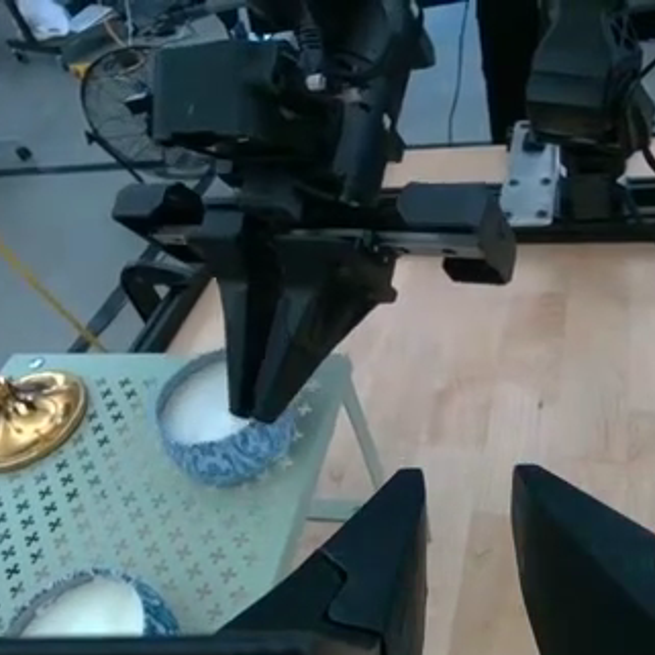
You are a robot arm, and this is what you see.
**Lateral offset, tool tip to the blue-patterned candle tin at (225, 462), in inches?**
Roughly 3.3 inches left.

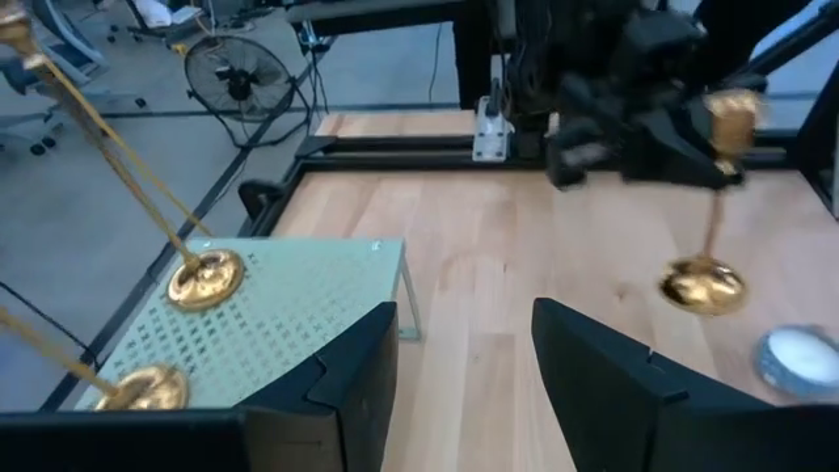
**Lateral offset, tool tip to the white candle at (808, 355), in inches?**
Roughly 12.7 inches right.

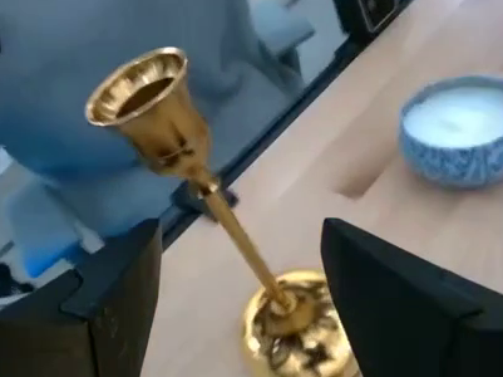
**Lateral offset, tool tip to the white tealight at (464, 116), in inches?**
Roughly 5.3 inches right.

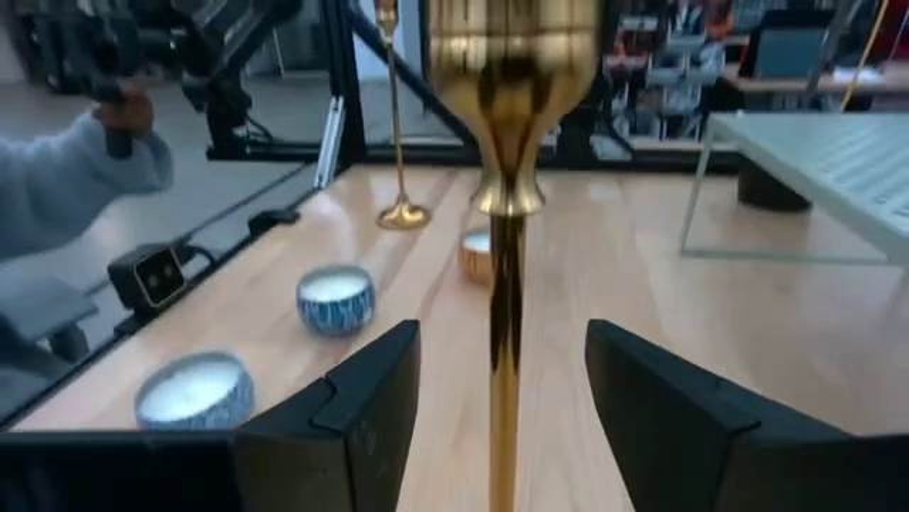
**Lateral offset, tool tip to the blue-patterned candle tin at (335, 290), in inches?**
Roughly 4.2 inches left.

